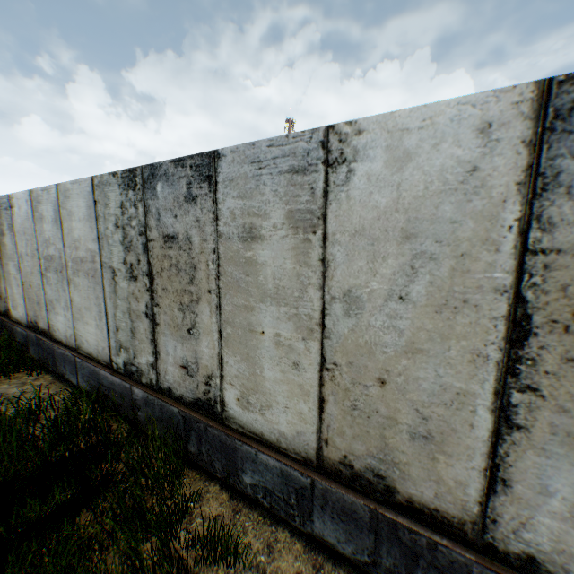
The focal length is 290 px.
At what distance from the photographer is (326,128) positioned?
216cm

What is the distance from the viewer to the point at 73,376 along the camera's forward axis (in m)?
5.41

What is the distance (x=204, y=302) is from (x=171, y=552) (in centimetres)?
233

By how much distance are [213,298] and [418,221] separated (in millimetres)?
2107

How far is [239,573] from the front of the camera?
8.46ft

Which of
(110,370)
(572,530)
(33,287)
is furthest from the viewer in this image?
(33,287)

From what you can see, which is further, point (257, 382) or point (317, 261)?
point (257, 382)

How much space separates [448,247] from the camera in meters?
1.83

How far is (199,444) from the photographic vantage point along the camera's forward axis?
11.6 ft

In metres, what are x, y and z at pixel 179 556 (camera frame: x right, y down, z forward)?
(-0.93, 2.33, 2.48)

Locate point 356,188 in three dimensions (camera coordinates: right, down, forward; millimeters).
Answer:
(508, -718, 2098)

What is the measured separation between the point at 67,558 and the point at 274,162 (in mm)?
3821

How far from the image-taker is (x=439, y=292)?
190 cm

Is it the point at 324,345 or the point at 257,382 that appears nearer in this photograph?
the point at 324,345

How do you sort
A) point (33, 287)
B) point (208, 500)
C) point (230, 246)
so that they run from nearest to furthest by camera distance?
1. point (230, 246)
2. point (208, 500)
3. point (33, 287)

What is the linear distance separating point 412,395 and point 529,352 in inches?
30.2

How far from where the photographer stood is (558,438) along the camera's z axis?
1668 millimetres

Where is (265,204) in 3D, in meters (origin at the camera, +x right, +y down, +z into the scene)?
(-0.20, -0.74, 2.55)

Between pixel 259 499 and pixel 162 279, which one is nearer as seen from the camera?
pixel 259 499

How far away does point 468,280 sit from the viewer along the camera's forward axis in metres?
1.80

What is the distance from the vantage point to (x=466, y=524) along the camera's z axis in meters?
2.01

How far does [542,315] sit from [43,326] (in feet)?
26.0

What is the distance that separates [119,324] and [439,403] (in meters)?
4.22
